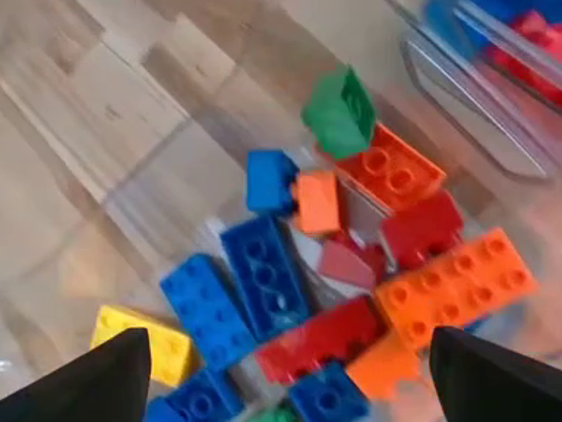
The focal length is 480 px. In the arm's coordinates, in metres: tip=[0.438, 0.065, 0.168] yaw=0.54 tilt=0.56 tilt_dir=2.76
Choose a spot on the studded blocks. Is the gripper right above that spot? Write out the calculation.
Studded blocks: pixel (268, 286)
Spot straight below the gripper: (369, 324)
Gap right in the image ~ -0.053 m
Gap up in the image ~ 0.019 m
Image right, in the arm's axes = (cos(yaw), sin(yaw)) = (cos(0.54), sin(0.54)) = (0.858, 0.514)
Image up, in the arm's axes = (-sin(yaw), cos(yaw)) = (-0.514, 0.858)
Move = gap right * image right + gap up * image up = -0.053 * (0.858, 0.514) + 0.019 * (-0.514, 0.858) = (-0.055, -0.011) m
Goal = tip + move = (0.438, 0.065) + (-0.055, -0.011) = (0.383, 0.054) m
Length of the move = sqrt((-0.055)**2 + (-0.011)**2) = 0.056 m
Lined up (within 0.02 m)? 0.056 >= 0.02, so no
